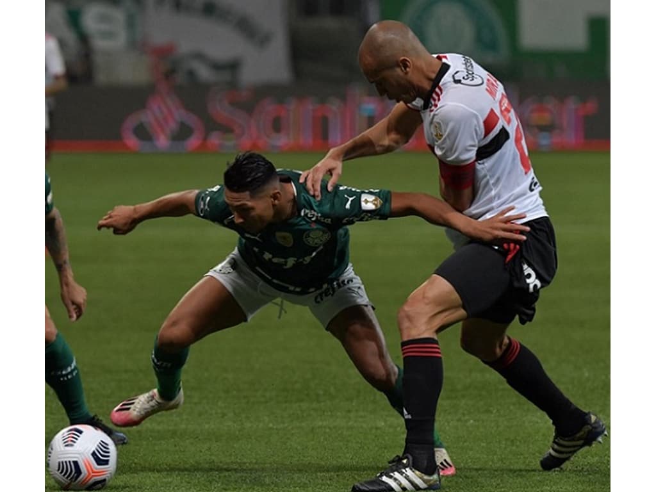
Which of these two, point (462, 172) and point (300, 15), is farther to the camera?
point (300, 15)

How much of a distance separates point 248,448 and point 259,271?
38.7 inches

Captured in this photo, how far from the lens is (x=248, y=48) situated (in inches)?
2477

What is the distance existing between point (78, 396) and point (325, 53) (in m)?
50.7

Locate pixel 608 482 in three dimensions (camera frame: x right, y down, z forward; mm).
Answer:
(1190, 1005, 12180)

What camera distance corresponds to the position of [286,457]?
13312mm

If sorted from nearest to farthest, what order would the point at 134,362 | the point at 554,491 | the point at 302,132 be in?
the point at 554,491
the point at 134,362
the point at 302,132

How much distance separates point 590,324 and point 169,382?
824cm

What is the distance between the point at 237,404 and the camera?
16.2 metres

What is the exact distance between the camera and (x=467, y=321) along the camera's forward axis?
42.3 feet

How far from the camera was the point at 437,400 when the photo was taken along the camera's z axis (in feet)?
38.5

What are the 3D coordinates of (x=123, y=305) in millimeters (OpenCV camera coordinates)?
(-1686, 495, 23703)

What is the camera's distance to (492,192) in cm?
1229

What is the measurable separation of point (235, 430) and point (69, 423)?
2.79ft

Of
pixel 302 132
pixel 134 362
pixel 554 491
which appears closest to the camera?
pixel 554 491

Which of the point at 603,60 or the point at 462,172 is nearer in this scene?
the point at 462,172

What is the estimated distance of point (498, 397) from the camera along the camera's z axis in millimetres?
16562

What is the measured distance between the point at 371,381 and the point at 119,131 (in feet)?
150

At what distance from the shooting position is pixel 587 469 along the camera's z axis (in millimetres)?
12945

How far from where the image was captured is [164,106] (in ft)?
190

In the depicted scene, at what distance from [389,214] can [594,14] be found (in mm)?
53535

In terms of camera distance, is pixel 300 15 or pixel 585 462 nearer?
pixel 585 462

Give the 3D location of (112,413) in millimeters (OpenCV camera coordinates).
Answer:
(-1079, 839, 14359)
